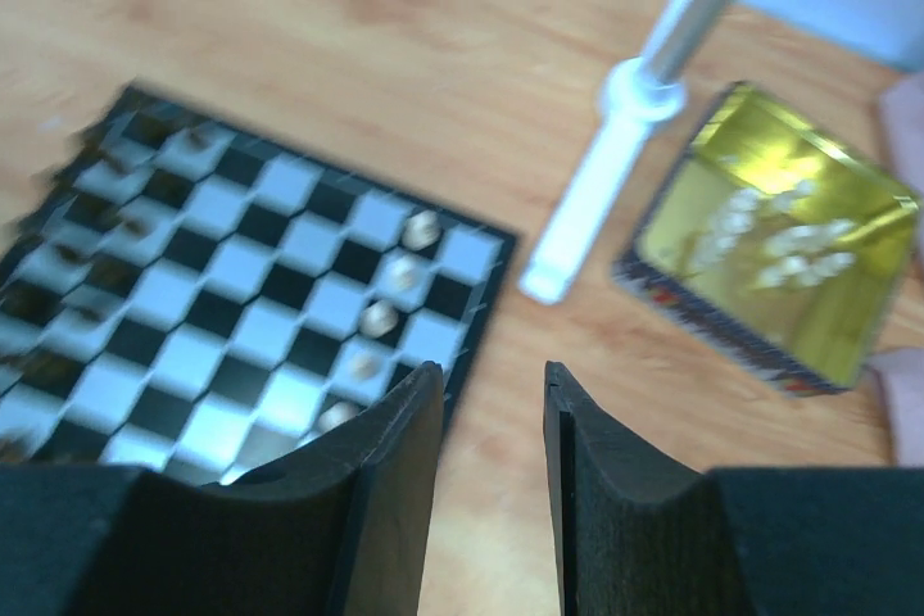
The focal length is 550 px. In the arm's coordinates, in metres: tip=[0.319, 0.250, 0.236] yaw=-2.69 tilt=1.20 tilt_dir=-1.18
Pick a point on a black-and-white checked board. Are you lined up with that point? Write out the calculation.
Black-and-white checked board: at (185, 388)
Spot straight below the gripper: (455, 439)
Offset right in the image ≈ -0.158 m
Offset up in the image ≈ 0.027 m
Image right, in the arm's axes = (cos(yaw), sin(yaw)) = (cos(-2.69), sin(-2.69)) = (-0.900, -0.436)
Image up, in the arm's axes = (-sin(yaw), cos(yaw)) = (0.436, -0.900)
Move = offset right × image right + offset up × image up = -0.158 × (-0.900, -0.436) + 0.027 × (0.436, -0.900) = (0.154, 0.045) m
Goal = tip + move = (0.319, 0.250) + (0.154, 0.045) = (0.473, 0.295) m
Distance to move = √(0.154² + 0.045²) = 0.160 m
Lined up (within 0.02 m)? 0.160 ≥ 0.02, so no
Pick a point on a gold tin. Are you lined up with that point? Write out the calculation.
Gold tin: at (797, 327)
Spot straight below the gripper: (455, 439)
Offset right in the image ≈ 0.246 m
Offset up in the image ≈ 0.083 m
Image right, in the arm's axes = (cos(yaw), sin(yaw)) = (cos(-2.69), sin(-2.69)) = (-0.900, -0.436)
Image up, in the arm's axes = (-sin(yaw), cos(yaw)) = (0.436, -0.900)
Move = offset right × image right + offset up × image up = 0.246 × (-0.900, -0.436) + 0.083 × (0.436, -0.900) = (-0.185, -0.182) m
Goal = tip + move = (0.319, 0.250) + (-0.185, -0.182) = (0.134, 0.068) m
Distance to move = √((-0.185)² + (-0.182)²) = 0.260 m
Lined up (within 0.02 m)? 0.260 ≥ 0.02, so no
